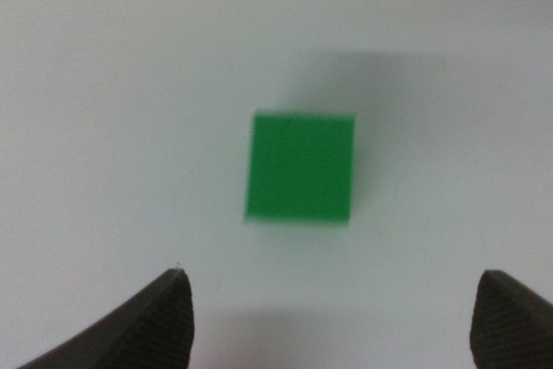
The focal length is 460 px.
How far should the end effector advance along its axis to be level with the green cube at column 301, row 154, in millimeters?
102 mm.
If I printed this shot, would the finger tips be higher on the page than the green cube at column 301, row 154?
No.
